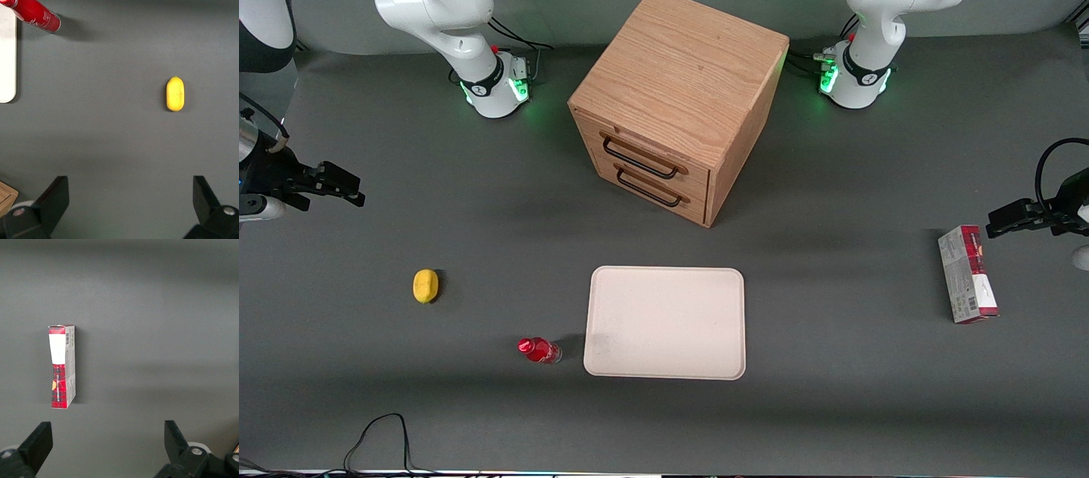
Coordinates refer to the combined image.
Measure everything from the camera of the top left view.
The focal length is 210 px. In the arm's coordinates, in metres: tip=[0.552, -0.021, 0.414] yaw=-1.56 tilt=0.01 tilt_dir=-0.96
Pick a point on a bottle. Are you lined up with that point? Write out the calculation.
Bottle: pixel (32, 10)
Where the gripper would land: (137, 108)
Gap right in the picture ~ -0.200 m
Gap up in the picture ~ 0.213 m
Picture right, in the arm's axes = (cos(yaw), sin(yaw)) = (cos(-1.56), sin(-1.56)) = (0.011, -1.000)
Picture up, in the arm's axes = (-sin(yaw), cos(yaw)) = (1.000, 0.011)
Move = gap right * picture right + gap up * picture up = -0.200 * (0.011, -1.000) + 0.213 * (1.000, 0.011) = (0.211, 0.202) m
New position = tip + move = (0.552, -0.021) + (0.211, 0.202) = (0.763, 0.181) m
Length of the move = sqrt(0.211**2 + 0.202**2) = 0.292 m
Lined up (within 0.02 m)? 0.292 >= 0.02, so no
